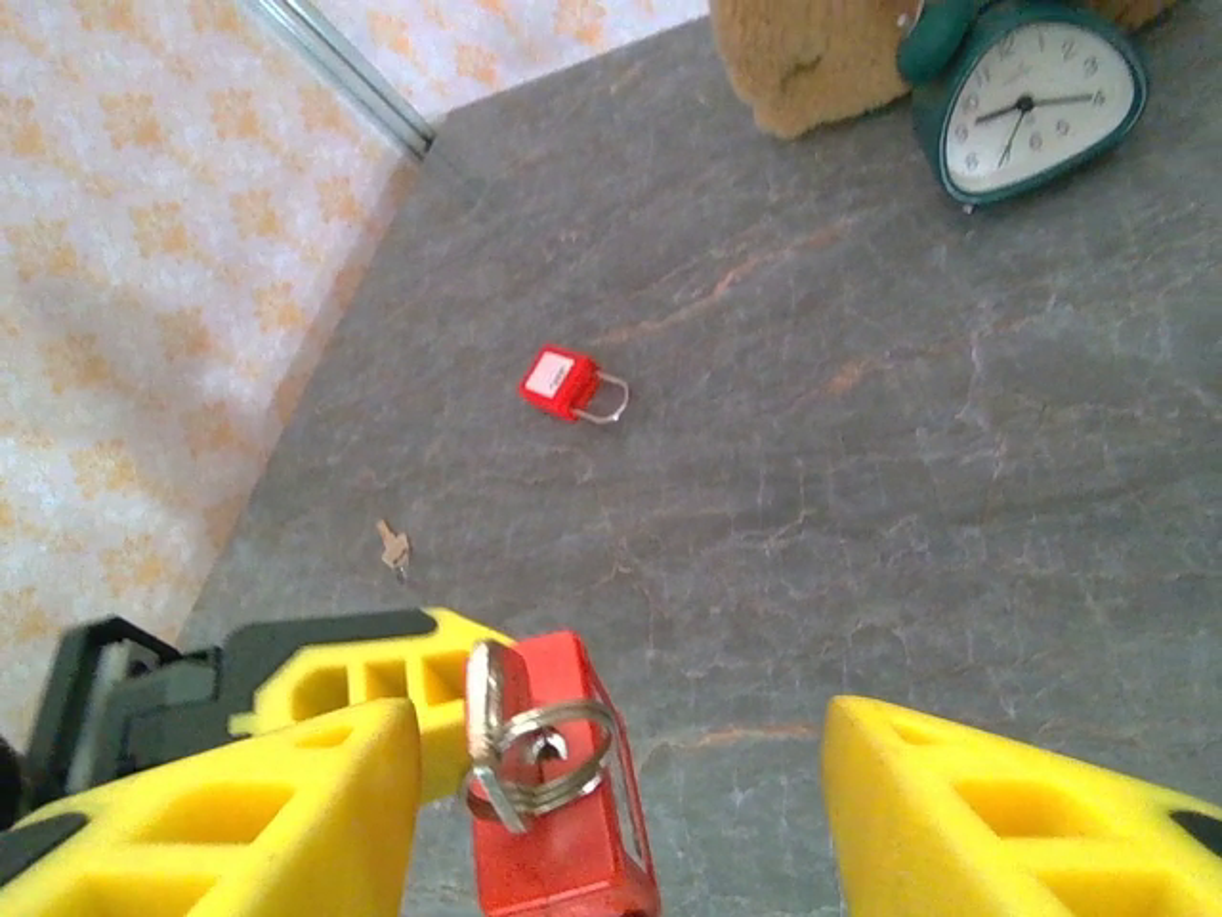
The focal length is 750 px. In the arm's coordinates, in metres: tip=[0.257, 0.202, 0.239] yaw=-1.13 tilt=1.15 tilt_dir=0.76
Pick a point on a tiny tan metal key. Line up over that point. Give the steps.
Tiny tan metal key: pixel (396, 551)
Spot straight below the gripper: (1007, 867)
Gap right in the picture ≈ -0.336 m
Gap up in the picture ≈ 0.206 m
Picture right, in the arm's axes = (cos(yaw), sin(yaw)) = (cos(-1.13), sin(-1.13)) = (0.427, -0.904)
Picture up, in the arm's axes = (-sin(yaw), cos(yaw)) = (0.904, 0.427)
Move = gap right × picture right + gap up × picture up = -0.336 × (0.427, -0.904) + 0.206 × (0.904, 0.427) = (0.043, 0.392) m
Goal = tip + move = (0.257, 0.202) + (0.043, 0.392) = (0.300, 0.594) m
Distance to move = √(0.043² + 0.392²) = 0.394 m
Lined up already (within 0.02 m)? 0.394 ≥ 0.02, so no
